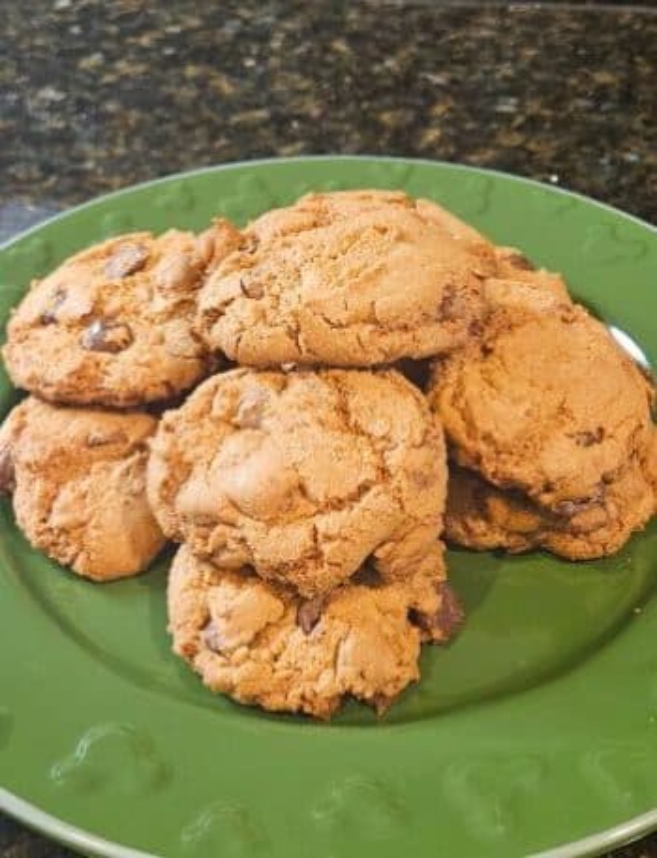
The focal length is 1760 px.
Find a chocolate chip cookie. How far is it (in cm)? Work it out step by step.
Position in the image: (303, 475)
Opposite edges: (149, 464), (442, 487)
Size in the image = √((442 − 149)² + (487 − 464)²) = 294 px
True size ≈ 6.9 cm
Distance = focal length × true size ÷ size in the image = 1760 × 6.9 ÷ 294 = 41.3 cm
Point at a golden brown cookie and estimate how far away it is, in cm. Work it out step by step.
Position in the image: (346, 286)
Opposite edges: (199, 301), (492, 267)
Size in the image = √((492 − 199)² + (301 − 267)²) = 295 px
True size ≈ 7.1 cm
Distance = focal length × true size ÷ size in the image = 1760 × 7.1 ÷ 295 = 42.4 cm
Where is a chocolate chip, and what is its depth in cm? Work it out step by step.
Position in the image: (442, 614)
Opposite edges: (425, 631), (455, 594)
Size in the image = √((455 − 425)² + (631 − 594)²) = 48 px
True size ≈ 1.2 cm
Distance = focal length × true size ÷ size in the image = 1760 × 1.2 ÷ 48 = 44.0 cm
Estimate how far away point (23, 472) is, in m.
0.46
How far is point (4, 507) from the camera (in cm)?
47.4
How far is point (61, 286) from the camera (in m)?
0.48
